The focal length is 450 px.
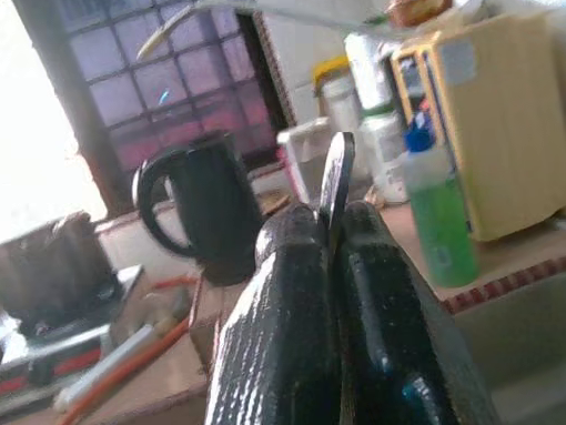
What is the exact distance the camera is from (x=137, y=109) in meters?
1.24

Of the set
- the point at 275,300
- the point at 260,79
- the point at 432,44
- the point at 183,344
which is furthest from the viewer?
the point at 260,79

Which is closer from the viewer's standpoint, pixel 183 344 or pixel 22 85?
pixel 183 344

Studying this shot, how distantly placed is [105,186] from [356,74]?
781 millimetres

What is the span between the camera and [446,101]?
0.54 metres

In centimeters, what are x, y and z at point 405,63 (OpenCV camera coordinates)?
(16.9, -20.5, 60.2)

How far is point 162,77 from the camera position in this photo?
48.46 inches

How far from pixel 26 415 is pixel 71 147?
691 mm

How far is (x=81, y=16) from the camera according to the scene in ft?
3.82

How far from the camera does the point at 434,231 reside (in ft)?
1.75

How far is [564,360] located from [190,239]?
580 mm

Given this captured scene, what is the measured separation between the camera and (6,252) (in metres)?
0.84

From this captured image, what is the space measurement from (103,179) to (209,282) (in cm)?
60.9

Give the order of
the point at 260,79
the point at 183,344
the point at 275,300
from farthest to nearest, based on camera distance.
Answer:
the point at 260,79
the point at 183,344
the point at 275,300

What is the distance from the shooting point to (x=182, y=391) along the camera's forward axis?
28.74 inches

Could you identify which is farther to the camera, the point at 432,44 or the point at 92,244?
the point at 92,244

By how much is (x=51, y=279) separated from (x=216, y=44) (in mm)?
729

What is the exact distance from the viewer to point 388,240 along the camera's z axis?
0.257 ft

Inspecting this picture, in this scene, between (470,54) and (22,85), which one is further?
(22,85)

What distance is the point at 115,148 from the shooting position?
4.129 ft

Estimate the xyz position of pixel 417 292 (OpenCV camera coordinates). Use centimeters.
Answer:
(2.0, 1.2, 6.6)

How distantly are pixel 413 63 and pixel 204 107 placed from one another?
794 mm

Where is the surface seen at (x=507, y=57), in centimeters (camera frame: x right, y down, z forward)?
(27.6, -19.1, 53.1)
